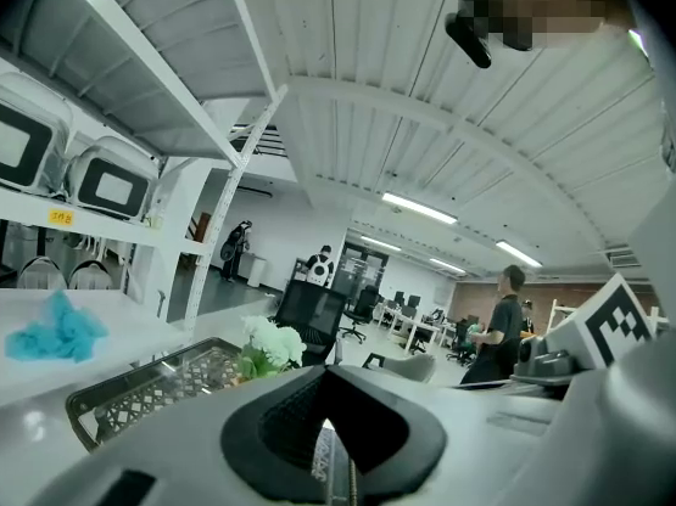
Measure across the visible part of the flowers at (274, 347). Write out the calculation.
Physical size: about 13.6 cm
Endpoints: (242, 347), (305, 347)
Apparent size = 305 - 242 = 63 px
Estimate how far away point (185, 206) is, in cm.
94.7
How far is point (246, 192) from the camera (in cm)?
431.5
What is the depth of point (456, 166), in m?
1.82
